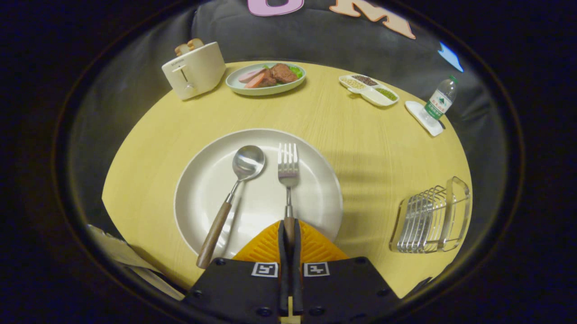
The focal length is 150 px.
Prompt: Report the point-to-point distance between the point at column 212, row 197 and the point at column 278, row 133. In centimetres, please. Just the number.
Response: 14.4

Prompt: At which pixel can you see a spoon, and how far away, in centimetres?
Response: column 239, row 180, 19.2 cm

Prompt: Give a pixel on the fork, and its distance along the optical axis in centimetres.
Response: column 288, row 168, 19.4 cm

